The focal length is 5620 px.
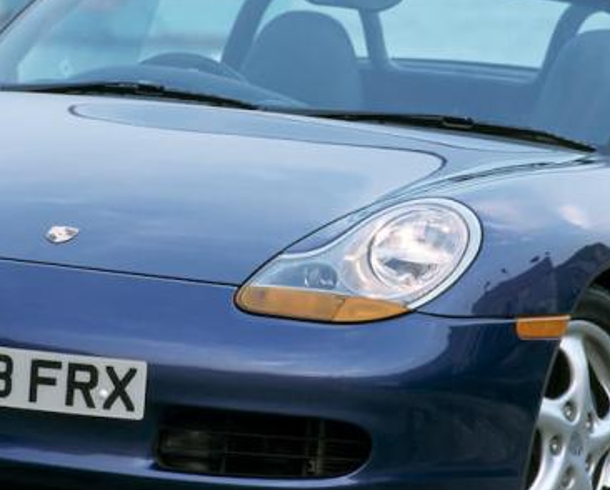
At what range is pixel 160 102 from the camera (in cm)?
1112

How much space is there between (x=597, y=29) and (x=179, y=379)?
270cm

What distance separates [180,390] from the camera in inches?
367

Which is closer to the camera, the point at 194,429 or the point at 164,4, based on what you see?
the point at 194,429

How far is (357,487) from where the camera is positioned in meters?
9.50

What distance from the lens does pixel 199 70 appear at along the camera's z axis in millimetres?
11459

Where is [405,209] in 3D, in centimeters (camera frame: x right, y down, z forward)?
(18, -6, 979)

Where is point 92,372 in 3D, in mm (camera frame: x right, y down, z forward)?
(-355, 213, 9385)

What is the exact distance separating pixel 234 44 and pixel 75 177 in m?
1.71

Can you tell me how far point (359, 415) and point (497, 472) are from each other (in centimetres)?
41

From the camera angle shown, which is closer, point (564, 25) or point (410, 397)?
point (410, 397)

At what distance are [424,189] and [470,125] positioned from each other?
1.19m

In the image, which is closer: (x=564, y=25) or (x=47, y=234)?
(x=47, y=234)

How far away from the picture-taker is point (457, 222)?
32.1 feet

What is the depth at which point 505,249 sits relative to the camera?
9771mm

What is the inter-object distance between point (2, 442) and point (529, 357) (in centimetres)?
94

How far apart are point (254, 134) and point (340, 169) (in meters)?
0.46

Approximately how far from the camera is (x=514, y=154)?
35.1 ft

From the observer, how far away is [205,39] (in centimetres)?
1119

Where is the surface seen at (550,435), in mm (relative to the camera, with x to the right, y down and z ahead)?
(443, 344, 10133)

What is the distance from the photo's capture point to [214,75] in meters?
11.4
